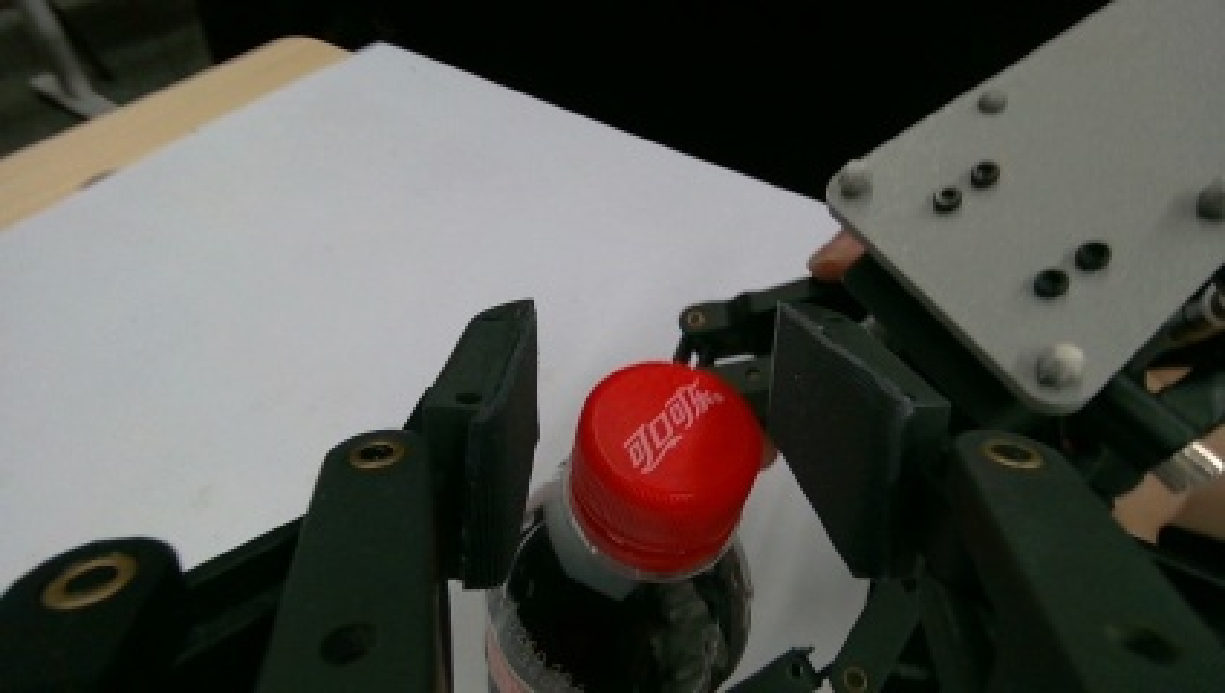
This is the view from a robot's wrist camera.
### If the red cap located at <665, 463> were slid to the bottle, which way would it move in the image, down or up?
down

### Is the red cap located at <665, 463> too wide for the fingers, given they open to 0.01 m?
Yep

